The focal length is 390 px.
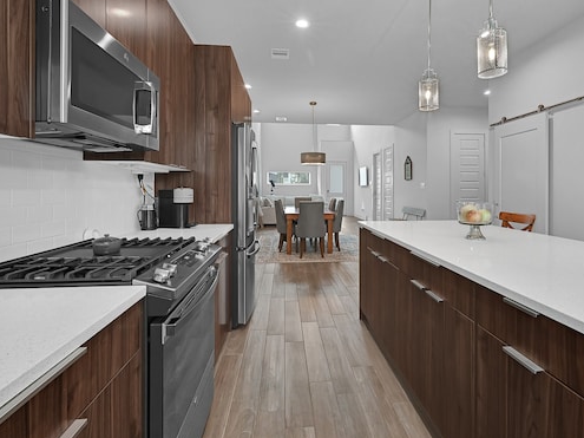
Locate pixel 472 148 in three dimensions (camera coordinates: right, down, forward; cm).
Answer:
(352, -138, 732)

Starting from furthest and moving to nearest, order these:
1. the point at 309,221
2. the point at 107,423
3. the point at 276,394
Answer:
the point at 309,221, the point at 276,394, the point at 107,423

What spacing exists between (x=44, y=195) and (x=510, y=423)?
194cm

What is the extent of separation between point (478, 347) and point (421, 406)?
30.9 inches

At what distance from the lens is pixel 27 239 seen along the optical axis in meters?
1.64

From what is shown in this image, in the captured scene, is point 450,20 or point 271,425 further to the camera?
point 450,20

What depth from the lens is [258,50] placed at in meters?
4.40

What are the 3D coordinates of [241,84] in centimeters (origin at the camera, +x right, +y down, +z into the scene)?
(-46, -125, 362)

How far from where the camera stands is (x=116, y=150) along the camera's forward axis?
1.94 metres

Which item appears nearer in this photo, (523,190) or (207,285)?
(207,285)

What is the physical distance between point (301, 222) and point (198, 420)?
15.5ft

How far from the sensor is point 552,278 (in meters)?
1.16

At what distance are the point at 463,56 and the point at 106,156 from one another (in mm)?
4219

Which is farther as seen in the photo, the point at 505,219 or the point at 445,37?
the point at 445,37

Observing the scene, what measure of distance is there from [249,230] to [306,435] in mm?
1902

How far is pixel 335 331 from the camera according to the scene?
3158 millimetres

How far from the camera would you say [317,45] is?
4225 millimetres

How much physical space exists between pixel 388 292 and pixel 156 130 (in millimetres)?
1645

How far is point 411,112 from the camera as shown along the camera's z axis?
7839mm

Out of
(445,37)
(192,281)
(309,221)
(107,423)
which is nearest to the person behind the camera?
(107,423)

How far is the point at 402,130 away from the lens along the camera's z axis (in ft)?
28.9

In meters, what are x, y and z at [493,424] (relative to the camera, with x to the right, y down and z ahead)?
(0.63, 0.64, 1.17)

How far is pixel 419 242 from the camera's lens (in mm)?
1989
